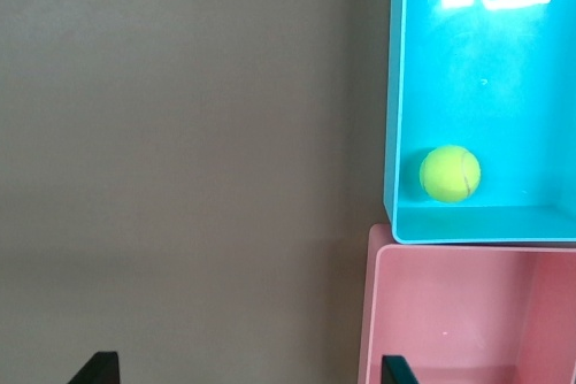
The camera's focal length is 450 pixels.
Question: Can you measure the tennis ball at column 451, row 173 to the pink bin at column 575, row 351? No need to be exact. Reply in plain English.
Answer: roughly 9in

